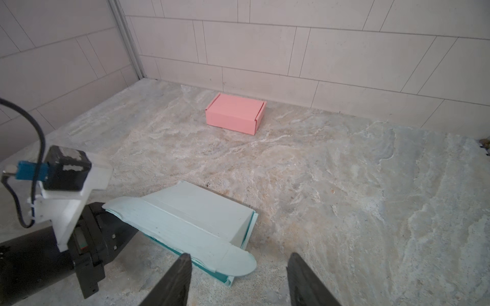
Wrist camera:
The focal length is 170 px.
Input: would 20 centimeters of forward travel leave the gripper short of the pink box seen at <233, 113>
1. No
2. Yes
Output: 2
